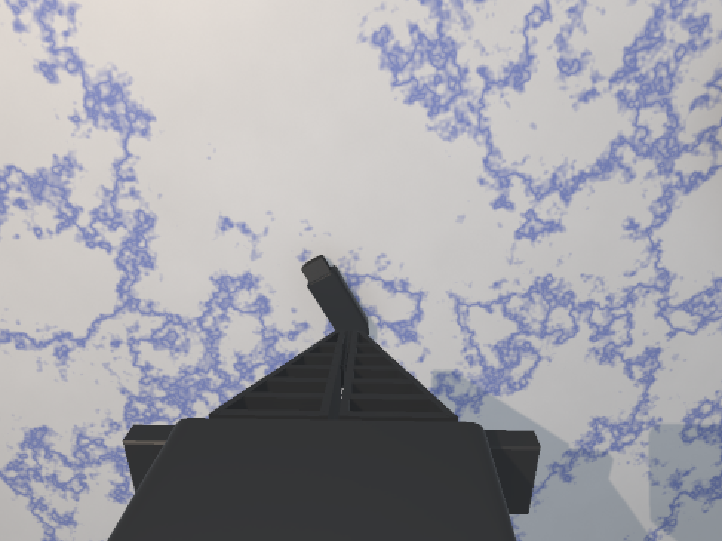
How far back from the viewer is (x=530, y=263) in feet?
0.794

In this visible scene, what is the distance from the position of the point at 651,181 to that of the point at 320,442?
8.57 inches

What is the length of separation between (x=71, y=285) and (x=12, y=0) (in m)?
0.129

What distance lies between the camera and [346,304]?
0.236 metres

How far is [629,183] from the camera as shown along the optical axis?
0.229 m

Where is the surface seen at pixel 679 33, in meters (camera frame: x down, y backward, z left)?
(-0.107, -0.209, -0.144)

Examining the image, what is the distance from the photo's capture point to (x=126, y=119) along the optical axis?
222 millimetres

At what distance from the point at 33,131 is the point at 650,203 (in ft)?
0.976

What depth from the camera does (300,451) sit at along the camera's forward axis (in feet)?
0.298

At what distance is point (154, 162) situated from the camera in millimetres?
228

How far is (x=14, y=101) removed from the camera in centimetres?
22.0

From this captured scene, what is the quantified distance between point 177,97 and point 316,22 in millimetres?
71

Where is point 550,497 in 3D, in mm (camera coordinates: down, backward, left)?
(140, -287, -117)

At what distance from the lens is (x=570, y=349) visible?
257 mm
